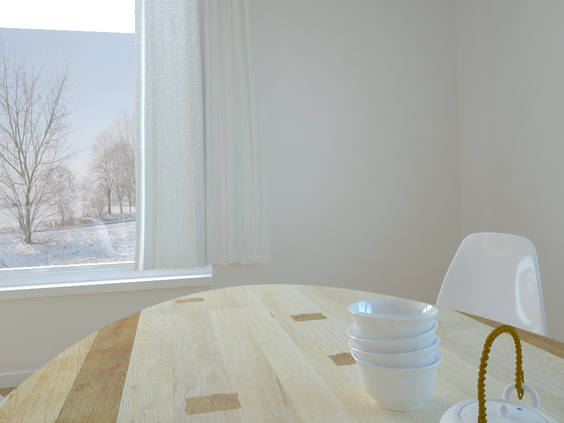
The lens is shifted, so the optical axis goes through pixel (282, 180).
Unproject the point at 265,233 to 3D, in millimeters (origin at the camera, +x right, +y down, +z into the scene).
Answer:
(-102, 318, 2952)

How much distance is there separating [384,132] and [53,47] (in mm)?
2096

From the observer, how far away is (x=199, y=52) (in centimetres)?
285

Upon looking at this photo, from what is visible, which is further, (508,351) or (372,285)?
(372,285)

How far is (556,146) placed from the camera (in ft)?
8.22

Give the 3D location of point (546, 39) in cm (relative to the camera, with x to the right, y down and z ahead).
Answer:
(138, -74, 255)

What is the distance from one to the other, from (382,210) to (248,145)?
990 millimetres

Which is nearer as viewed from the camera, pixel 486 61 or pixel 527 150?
pixel 527 150

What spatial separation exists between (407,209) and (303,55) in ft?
4.00

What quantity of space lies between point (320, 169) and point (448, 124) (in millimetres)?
959

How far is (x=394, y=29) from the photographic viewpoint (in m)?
3.24

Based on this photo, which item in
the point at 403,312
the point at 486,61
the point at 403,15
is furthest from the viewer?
the point at 403,15

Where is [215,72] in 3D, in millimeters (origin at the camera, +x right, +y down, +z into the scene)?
(-398, -641, 2901)

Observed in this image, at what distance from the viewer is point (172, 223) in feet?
9.16

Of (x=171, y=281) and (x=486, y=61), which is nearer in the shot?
(x=171, y=281)

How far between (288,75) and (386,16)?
786mm

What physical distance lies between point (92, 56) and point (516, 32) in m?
2.46

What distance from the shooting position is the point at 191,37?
2859 mm

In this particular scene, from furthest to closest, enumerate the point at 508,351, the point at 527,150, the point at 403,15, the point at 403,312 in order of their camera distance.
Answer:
the point at 403,15 → the point at 527,150 → the point at 508,351 → the point at 403,312

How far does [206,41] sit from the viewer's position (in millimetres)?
2880

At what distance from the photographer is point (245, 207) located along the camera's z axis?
2.93 m

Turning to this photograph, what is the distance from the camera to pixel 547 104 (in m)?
2.55

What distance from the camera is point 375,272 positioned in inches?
126
